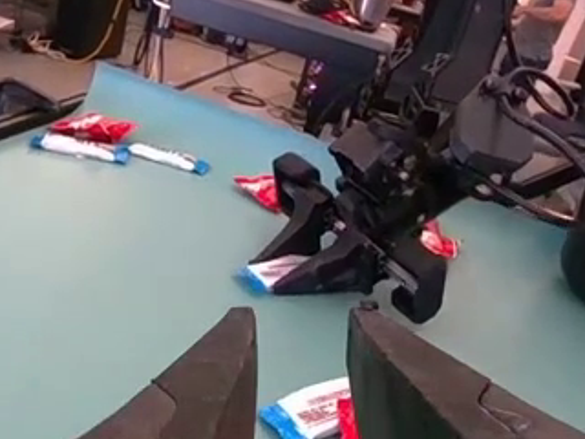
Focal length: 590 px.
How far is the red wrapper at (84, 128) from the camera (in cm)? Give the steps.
True span ~ 9.0 cm
Endpoints: (50, 128), (134, 128)
Apparent span = 134 - 50 = 84 px
Depth = focal length * true span / apparent span = 590 * 9.0 / 84 = 63.2 cm
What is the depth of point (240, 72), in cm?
409.9
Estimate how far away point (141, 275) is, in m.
0.430
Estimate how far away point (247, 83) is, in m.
3.884
